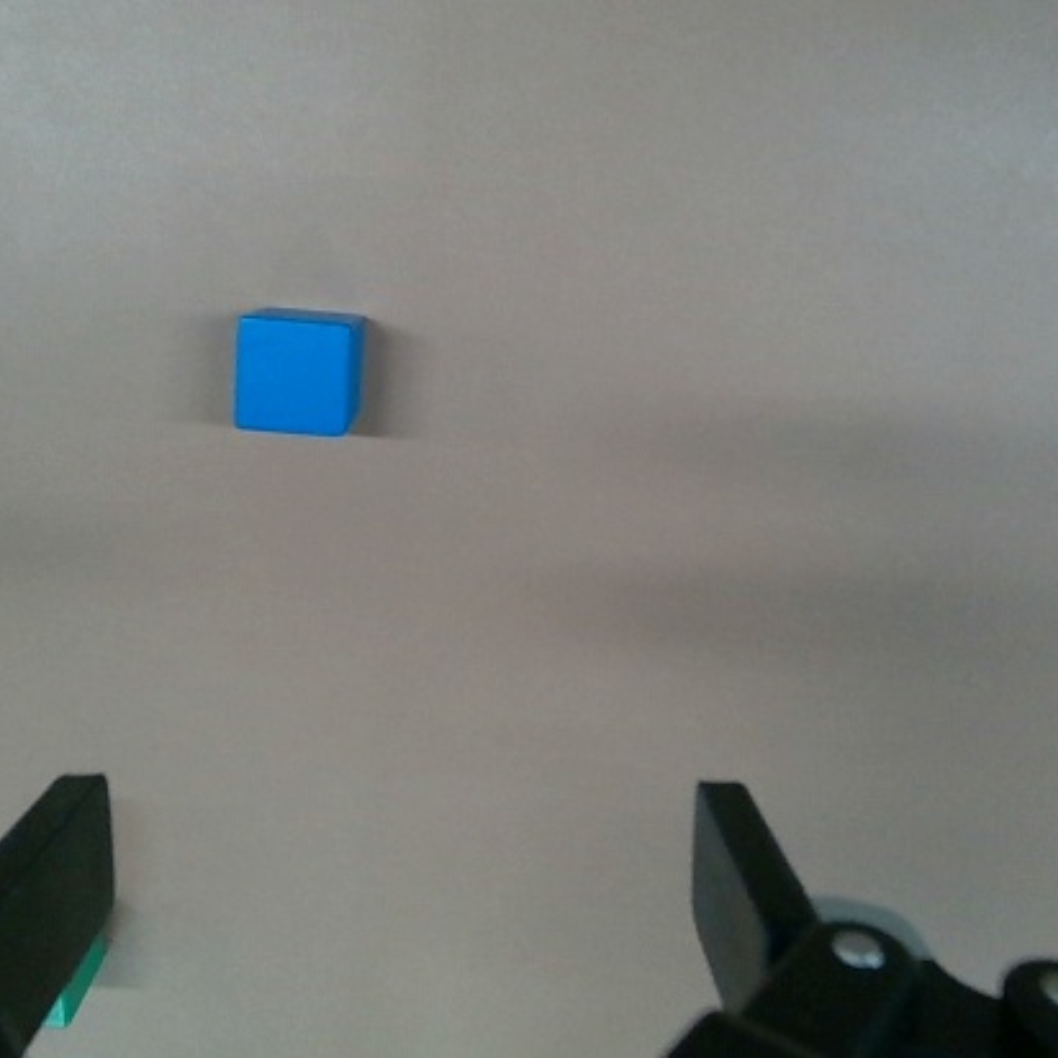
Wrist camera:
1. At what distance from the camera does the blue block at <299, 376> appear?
That's 16.8 in.
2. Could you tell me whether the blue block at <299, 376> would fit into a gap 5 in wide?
Yes.
